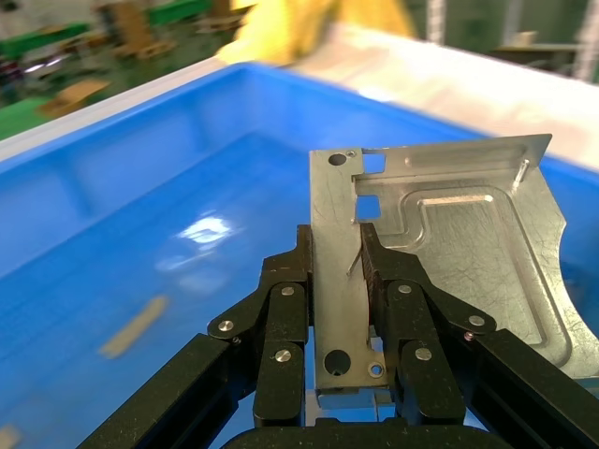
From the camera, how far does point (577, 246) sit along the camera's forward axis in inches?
11.12

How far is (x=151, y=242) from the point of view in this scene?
0.34m

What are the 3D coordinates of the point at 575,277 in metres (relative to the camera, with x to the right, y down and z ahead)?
(0.195, 0.037, 0.281)

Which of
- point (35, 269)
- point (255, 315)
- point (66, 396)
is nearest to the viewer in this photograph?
point (255, 315)

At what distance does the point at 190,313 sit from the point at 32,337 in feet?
0.35

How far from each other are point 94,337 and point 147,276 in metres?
0.06

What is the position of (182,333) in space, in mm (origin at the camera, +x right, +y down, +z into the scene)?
(-79, 73, 273)

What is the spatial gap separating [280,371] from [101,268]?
27.9 centimetres

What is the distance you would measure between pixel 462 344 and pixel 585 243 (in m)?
0.24

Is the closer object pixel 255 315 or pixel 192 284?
pixel 255 315

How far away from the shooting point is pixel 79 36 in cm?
344.7

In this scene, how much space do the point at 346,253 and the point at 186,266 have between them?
192 millimetres

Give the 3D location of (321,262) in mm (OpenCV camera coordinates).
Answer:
(9, 15, 162)

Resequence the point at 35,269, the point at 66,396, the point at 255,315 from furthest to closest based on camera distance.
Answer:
1. the point at 35,269
2. the point at 66,396
3. the point at 255,315

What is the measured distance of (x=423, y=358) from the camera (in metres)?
0.09

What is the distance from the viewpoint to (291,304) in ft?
0.39

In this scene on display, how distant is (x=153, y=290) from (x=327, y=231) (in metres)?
0.18

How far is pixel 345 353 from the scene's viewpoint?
139mm

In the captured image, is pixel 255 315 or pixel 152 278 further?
pixel 152 278

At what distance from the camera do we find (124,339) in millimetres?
272

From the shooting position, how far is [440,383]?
87mm

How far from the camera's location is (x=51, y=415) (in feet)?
0.77

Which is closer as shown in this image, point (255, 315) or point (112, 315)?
point (255, 315)
